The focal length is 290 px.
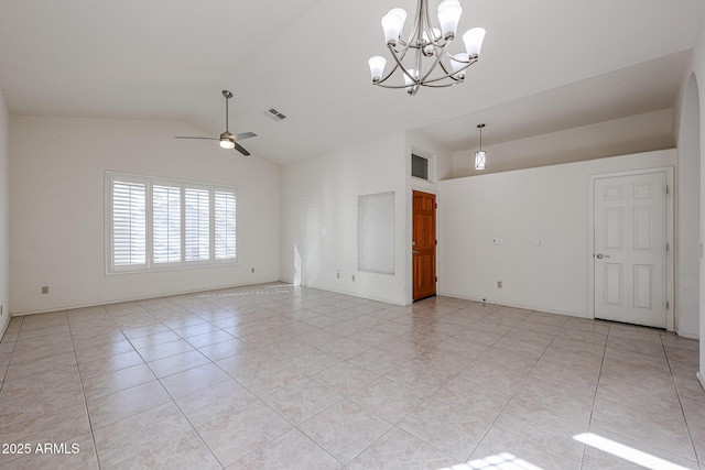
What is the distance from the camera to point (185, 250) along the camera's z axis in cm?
616

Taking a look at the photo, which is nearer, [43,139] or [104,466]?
[104,466]

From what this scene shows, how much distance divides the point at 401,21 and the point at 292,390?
298cm

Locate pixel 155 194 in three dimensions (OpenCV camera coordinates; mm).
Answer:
(-3853, -799, 5758)

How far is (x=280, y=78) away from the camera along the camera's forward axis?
4.25 meters

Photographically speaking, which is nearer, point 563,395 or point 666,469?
point 666,469

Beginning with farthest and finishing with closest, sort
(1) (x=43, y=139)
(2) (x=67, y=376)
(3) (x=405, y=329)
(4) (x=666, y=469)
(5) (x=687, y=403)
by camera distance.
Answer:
(1) (x=43, y=139)
(3) (x=405, y=329)
(2) (x=67, y=376)
(5) (x=687, y=403)
(4) (x=666, y=469)

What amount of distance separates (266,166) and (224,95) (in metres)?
2.78

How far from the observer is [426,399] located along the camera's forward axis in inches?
89.4

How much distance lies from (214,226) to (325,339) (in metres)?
4.37

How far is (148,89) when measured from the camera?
4312mm

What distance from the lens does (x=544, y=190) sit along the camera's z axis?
185 inches

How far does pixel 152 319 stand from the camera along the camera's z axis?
14.4ft

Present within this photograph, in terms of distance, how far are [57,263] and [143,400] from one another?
418 cm

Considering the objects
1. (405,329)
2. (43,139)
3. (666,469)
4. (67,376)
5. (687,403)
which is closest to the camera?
(666,469)

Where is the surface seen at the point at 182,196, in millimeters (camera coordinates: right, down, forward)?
(-3538, -802, 6109)

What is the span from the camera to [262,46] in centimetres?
366

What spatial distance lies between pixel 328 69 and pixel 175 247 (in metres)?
4.63

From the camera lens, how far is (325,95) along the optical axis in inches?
177

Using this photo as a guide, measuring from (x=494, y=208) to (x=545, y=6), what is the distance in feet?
10.3

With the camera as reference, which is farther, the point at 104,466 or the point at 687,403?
the point at 687,403

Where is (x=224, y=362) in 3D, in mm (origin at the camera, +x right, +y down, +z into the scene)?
(-1285, 1279, 2941)

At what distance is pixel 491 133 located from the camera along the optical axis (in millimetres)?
5242
